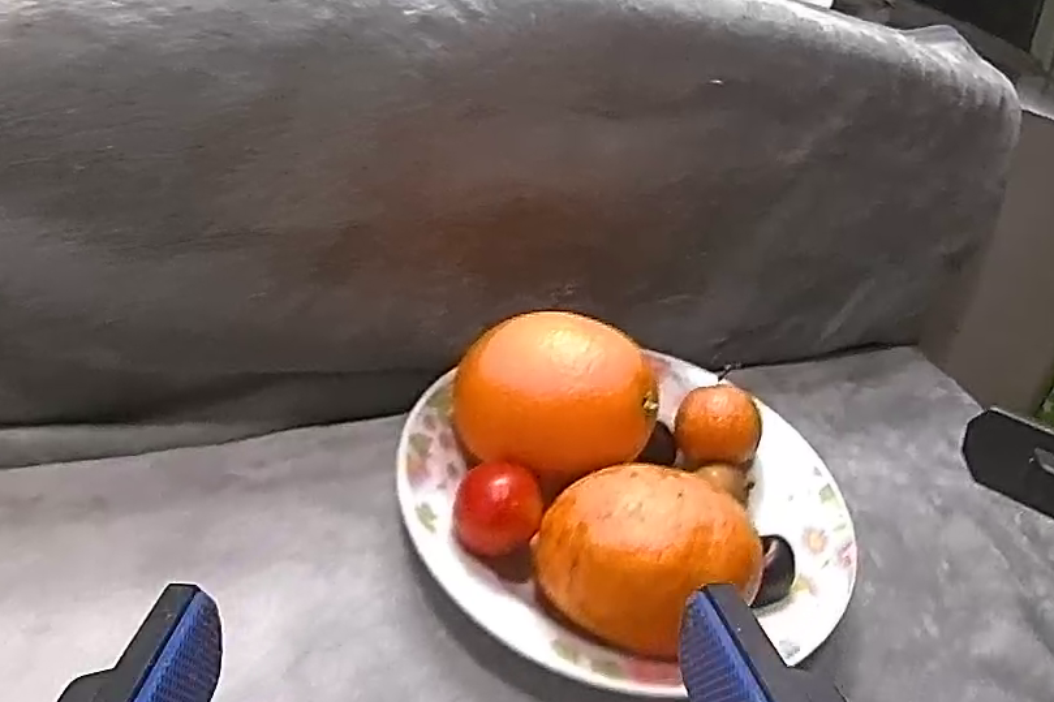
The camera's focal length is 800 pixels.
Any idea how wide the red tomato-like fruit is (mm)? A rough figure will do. Probably around 29 mm.
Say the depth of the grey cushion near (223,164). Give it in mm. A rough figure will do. It's roughly 243 mm from the lens.
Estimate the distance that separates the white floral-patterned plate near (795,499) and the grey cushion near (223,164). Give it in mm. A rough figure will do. Just about 255 mm.
